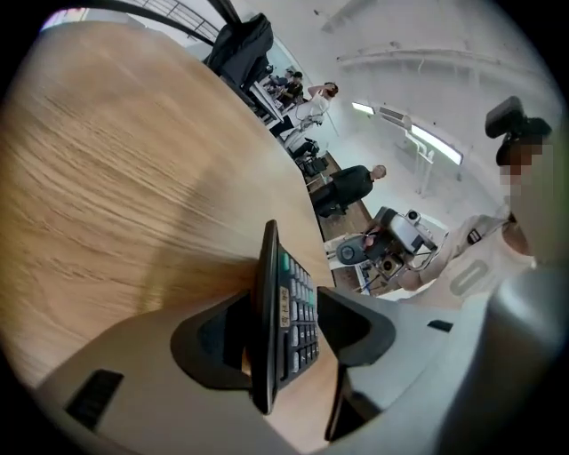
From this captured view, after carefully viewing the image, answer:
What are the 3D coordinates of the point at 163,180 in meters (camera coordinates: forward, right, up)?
(0.082, -0.093, 0.034)

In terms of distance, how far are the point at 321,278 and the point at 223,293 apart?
0.256 metres

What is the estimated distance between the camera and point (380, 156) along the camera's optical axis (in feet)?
11.798

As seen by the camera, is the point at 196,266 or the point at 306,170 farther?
the point at 306,170

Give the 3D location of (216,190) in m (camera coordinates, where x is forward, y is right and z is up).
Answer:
(0.128, -0.068, 0.036)

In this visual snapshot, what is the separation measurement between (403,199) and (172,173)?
415.7 cm

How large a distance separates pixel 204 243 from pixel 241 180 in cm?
10.6

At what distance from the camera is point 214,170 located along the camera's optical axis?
136 millimetres

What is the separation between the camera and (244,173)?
0.608 ft

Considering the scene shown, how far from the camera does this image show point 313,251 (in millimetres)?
313

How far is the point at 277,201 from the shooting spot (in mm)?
249

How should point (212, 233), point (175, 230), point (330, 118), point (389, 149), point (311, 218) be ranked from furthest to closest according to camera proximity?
point (330, 118) → point (389, 149) → point (311, 218) → point (212, 233) → point (175, 230)

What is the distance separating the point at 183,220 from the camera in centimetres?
8.9

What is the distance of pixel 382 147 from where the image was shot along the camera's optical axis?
11.993ft

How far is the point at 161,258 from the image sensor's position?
66mm

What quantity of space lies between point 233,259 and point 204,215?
0.154ft
